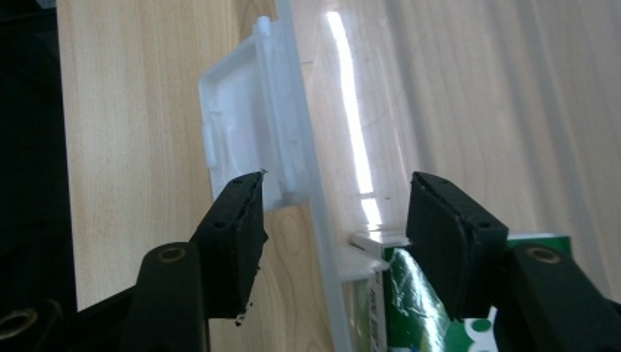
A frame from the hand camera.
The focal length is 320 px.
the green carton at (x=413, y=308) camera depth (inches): 5
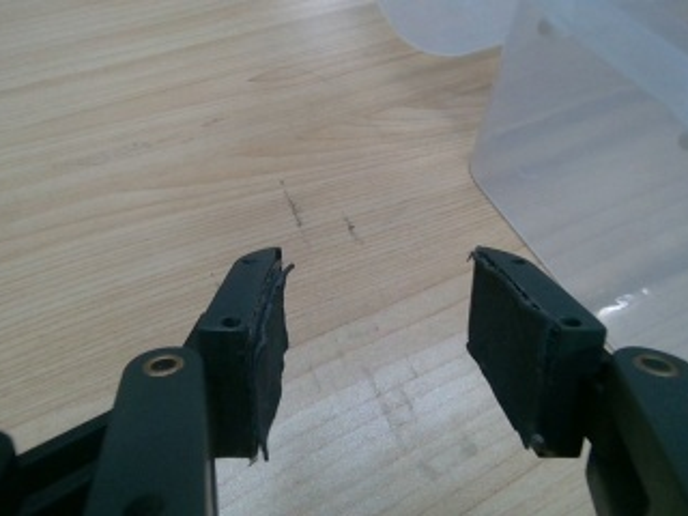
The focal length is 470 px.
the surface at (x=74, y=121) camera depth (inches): 10
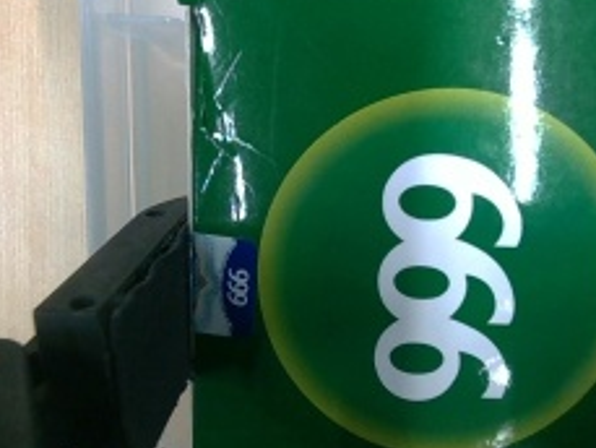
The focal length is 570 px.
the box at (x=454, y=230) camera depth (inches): 3
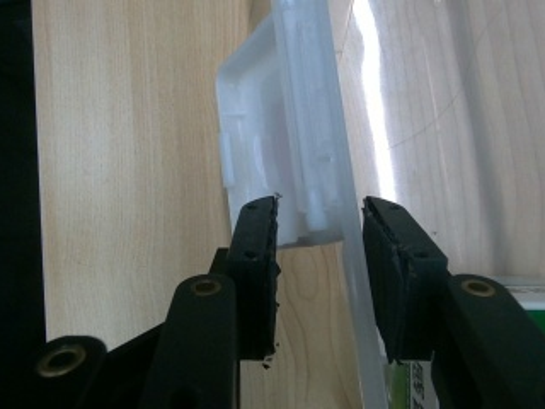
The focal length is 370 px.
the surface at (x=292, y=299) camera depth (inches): 7
